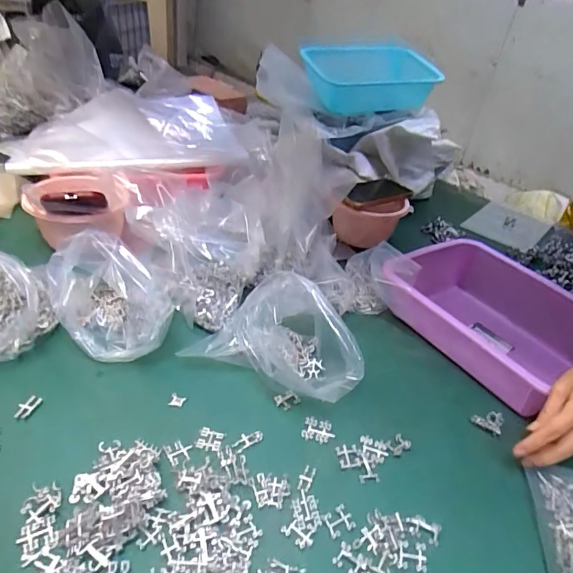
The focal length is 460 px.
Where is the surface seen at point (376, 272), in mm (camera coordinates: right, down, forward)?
(133, -21, 675)

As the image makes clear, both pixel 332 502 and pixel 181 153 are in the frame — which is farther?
pixel 181 153

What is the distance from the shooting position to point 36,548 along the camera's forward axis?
15.06 inches

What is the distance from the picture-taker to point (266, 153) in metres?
0.877

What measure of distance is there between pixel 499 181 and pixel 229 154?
143.0 cm

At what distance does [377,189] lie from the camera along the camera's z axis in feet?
2.857

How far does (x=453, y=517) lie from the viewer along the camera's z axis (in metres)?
0.437

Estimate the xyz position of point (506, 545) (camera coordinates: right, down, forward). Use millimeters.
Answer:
(208, 245, 419)

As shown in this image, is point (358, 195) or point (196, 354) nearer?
point (196, 354)

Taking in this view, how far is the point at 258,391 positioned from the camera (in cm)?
54.5

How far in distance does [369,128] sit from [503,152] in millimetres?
1254

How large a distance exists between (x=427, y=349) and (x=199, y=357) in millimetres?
319

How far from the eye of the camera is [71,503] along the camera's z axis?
1.376 ft

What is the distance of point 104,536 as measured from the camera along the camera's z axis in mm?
384

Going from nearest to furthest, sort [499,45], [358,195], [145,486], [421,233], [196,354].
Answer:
[145,486]
[196,354]
[358,195]
[421,233]
[499,45]

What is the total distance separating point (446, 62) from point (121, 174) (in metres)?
1.432

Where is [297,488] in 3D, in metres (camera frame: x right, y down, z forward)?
(0.011, 0.200, 0.448)

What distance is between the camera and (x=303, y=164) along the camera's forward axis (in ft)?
2.787

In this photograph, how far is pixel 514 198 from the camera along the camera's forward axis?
1718 millimetres

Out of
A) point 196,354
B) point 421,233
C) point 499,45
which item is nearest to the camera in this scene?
point 196,354

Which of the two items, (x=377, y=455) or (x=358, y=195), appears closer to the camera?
(x=377, y=455)

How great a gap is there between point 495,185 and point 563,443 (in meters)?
1.645

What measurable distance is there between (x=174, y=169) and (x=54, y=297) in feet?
1.232
